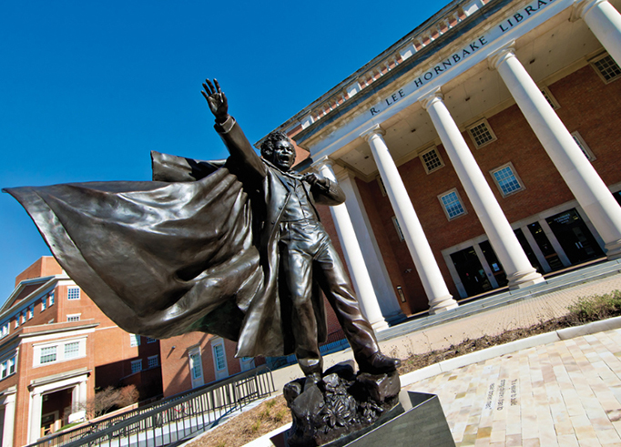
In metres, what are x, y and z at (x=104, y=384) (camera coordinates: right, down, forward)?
(-22.21, 17.35, 32.59)

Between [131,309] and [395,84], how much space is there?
17195 millimetres

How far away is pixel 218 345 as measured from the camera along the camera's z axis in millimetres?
27656

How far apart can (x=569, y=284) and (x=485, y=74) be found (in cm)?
1142

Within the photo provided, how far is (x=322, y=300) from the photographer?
10.8 feet

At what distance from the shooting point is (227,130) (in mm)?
2861

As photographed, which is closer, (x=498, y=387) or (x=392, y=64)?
(x=498, y=387)

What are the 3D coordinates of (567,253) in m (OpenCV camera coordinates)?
(14.78, 1.73, 17.39)

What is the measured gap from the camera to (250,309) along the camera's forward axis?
2.71m

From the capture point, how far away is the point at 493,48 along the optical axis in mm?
13992

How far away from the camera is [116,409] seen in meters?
28.8

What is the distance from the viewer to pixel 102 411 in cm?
2770

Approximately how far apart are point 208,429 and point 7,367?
35291 mm

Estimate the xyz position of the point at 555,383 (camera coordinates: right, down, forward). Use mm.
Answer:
(2635, 1721, 3250)

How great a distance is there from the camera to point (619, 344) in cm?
386

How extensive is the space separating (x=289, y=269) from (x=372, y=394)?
4.18 feet

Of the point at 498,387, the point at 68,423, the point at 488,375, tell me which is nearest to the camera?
the point at 498,387

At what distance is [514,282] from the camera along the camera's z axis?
12.1 metres

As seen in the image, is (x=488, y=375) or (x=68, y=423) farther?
(x=68, y=423)

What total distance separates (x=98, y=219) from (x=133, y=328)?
2.72 feet

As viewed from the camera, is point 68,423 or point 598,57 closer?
point 598,57

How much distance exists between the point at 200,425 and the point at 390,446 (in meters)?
9.83

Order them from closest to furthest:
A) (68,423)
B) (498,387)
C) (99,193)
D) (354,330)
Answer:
1. (99,193)
2. (354,330)
3. (498,387)
4. (68,423)
